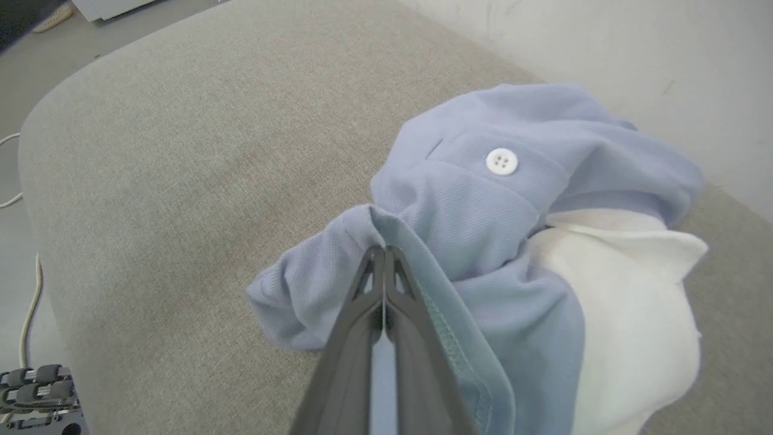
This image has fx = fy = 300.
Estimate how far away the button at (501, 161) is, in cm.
12.6
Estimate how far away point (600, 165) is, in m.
0.146
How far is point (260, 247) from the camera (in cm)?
20.1
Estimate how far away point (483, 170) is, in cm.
12.5
